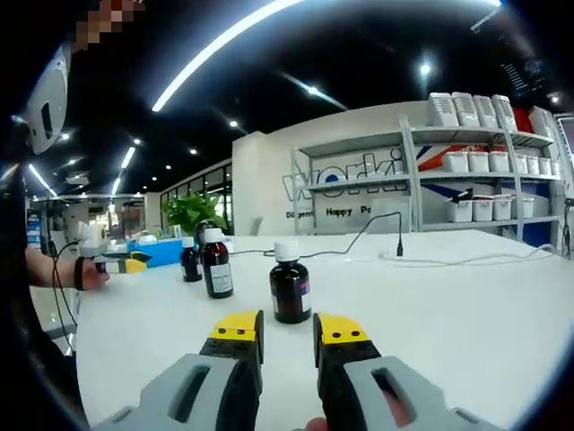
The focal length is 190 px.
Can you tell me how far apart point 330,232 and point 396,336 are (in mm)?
2662

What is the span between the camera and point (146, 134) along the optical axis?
2.65 m

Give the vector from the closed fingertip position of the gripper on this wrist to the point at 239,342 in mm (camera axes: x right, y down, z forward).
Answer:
(-37, 2, -54)

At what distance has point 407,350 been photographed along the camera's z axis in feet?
0.40

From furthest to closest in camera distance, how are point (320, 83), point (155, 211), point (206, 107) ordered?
point (155, 211), point (206, 107), point (320, 83)

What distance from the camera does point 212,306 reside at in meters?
0.25

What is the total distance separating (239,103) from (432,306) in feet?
10.85

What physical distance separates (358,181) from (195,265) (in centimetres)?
227.6

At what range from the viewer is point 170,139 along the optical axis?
3150 mm

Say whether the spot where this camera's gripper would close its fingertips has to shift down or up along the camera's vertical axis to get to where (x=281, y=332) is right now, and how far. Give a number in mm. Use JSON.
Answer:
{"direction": "down", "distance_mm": 71}

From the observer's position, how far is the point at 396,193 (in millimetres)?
2317

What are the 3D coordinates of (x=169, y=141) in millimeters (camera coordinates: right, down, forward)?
(-2709, -1723, 3208)

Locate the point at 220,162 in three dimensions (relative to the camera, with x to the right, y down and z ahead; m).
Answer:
(-2.014, -1.561, 4.688)

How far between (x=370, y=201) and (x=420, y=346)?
102.92 inches

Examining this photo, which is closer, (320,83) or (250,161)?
(320,83)

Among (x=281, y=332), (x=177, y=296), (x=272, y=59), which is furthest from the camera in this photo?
(x=272, y=59)

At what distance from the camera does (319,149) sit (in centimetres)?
255.8

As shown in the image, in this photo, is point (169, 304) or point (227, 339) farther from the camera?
point (169, 304)

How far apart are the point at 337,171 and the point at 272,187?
1.22 m

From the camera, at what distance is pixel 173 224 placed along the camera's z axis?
0.80 metres

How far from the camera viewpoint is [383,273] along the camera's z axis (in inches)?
13.72

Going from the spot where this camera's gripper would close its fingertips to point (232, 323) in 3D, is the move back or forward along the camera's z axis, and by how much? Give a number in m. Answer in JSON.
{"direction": "back", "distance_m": 0.039}

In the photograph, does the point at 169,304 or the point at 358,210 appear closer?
the point at 169,304

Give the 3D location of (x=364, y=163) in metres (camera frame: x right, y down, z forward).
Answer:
(1.007, -0.822, 2.533)

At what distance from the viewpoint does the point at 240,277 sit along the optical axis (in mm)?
410

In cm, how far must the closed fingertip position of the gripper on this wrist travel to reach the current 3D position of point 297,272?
8.3

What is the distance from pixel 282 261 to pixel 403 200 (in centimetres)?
177.1
